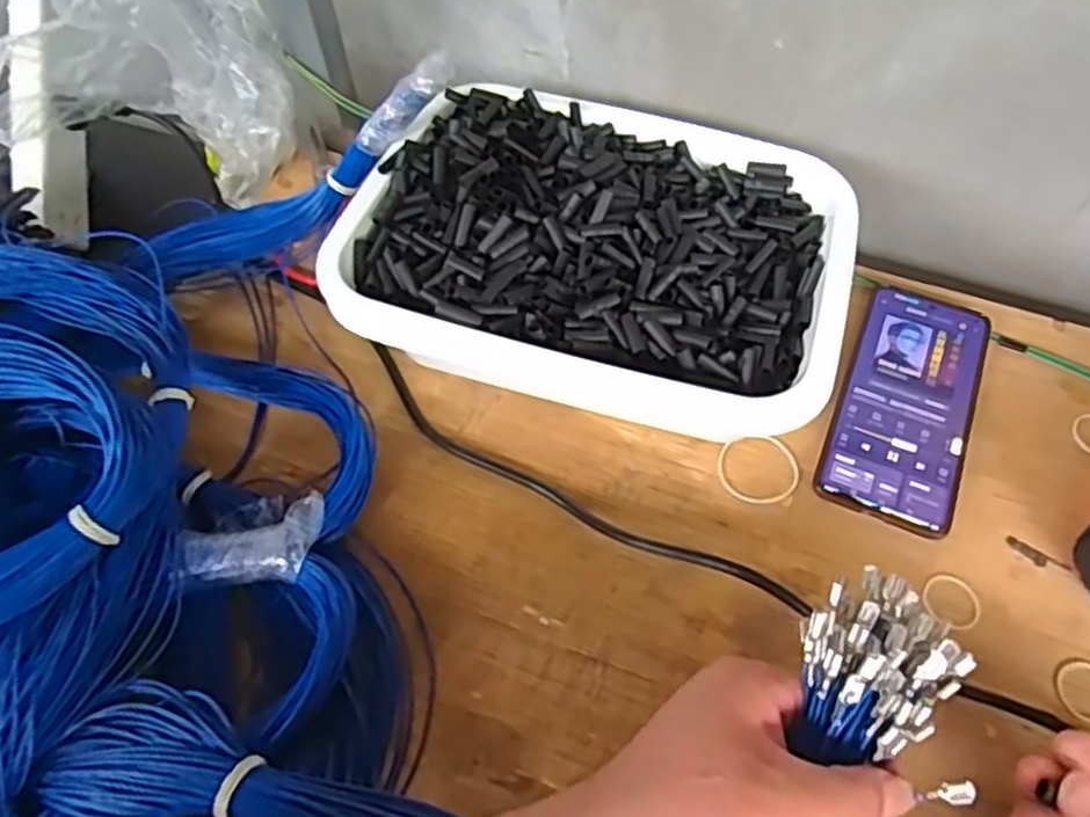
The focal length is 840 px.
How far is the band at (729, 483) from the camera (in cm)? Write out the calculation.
Edge pixels: (715, 472), (801, 472)
Actual span ≈ 5.0 cm
Span in pixels = 801 - 715 = 86 px
Distance = focal length * actual span / span in pixels = 840 * 5.0 / 86 = 48.8 cm
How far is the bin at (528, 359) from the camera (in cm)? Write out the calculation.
Edge pixels: (339, 216), (843, 343)
Actual span ≈ 32.5 cm
Span in pixels = sqrt((843 - 339)^2 + (343 - 216)^2) = 520 px
Distance = focal length * actual span / span in pixels = 840 * 32.5 / 520 = 52.5 cm
